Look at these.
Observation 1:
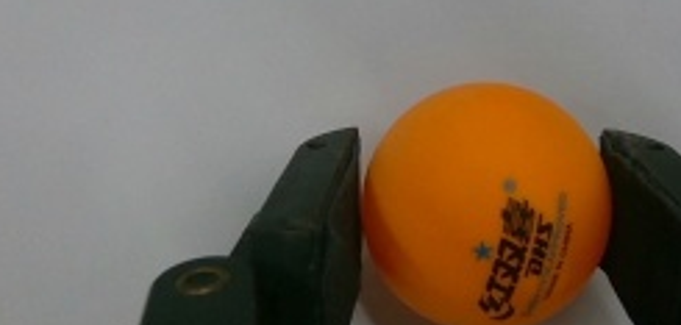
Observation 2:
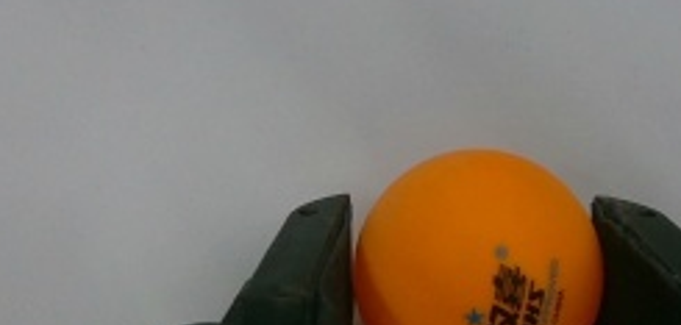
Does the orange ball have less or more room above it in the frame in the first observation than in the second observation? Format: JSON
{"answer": "less"}

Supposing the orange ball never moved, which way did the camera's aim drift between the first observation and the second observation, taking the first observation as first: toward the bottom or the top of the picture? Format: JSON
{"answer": "the top"}

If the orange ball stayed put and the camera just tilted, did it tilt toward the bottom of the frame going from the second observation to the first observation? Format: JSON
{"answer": "yes"}

